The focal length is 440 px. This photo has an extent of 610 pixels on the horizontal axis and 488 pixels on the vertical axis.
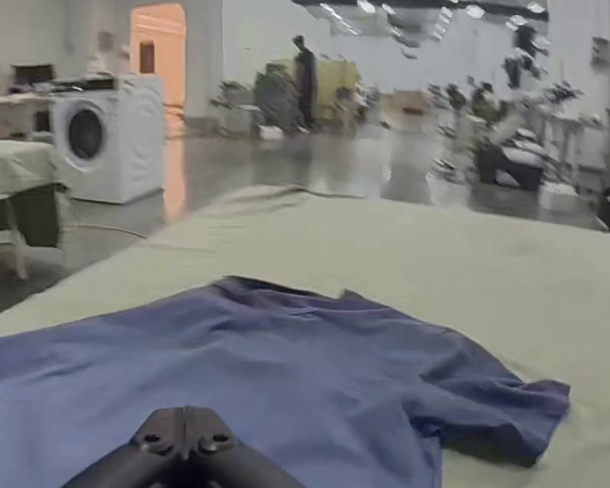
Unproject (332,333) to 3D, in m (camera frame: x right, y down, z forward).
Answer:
(0.034, 0.104, 0.508)

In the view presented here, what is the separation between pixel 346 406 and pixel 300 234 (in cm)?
55.3

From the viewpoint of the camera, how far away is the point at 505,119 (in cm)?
403.0

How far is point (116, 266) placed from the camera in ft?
2.238

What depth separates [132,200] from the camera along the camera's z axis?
272.4 centimetres

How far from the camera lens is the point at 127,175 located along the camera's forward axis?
8.510 ft

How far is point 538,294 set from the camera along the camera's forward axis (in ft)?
2.263

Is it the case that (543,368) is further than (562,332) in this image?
No

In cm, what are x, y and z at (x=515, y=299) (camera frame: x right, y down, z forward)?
(34.5, 8.8, 66.6)

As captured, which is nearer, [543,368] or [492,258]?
[543,368]

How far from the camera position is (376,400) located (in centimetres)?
38.8

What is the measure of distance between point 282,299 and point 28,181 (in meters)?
1.196

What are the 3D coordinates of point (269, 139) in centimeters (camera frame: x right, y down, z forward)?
(-49.3, -154.9, 633.1)

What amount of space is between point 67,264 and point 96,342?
1513 mm

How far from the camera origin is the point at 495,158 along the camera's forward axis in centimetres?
402.4

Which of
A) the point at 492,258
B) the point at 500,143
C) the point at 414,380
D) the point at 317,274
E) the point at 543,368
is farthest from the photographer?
the point at 500,143

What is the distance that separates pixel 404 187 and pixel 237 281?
338.1 centimetres

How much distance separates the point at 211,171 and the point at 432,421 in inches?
149.86

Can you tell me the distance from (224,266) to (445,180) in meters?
3.831

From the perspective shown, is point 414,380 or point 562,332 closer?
point 414,380

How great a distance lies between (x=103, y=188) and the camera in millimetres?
2573

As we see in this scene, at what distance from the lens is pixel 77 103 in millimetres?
2419

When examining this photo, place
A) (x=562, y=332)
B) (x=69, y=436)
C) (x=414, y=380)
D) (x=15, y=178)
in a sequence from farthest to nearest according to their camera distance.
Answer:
1. (x=15, y=178)
2. (x=562, y=332)
3. (x=414, y=380)
4. (x=69, y=436)
